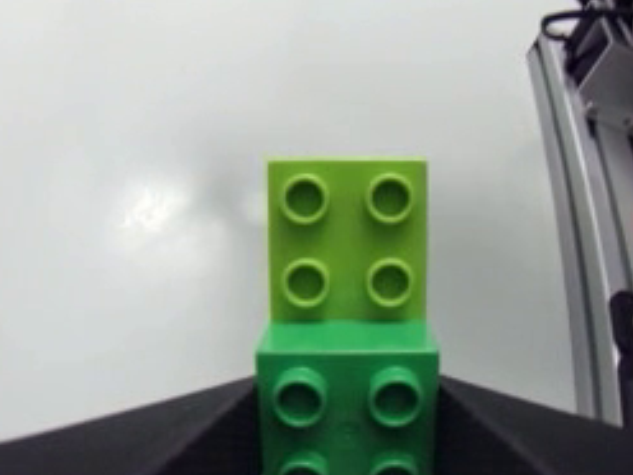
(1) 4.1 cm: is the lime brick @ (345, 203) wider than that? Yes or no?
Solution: No
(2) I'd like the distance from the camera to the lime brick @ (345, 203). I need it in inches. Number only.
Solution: 4.3
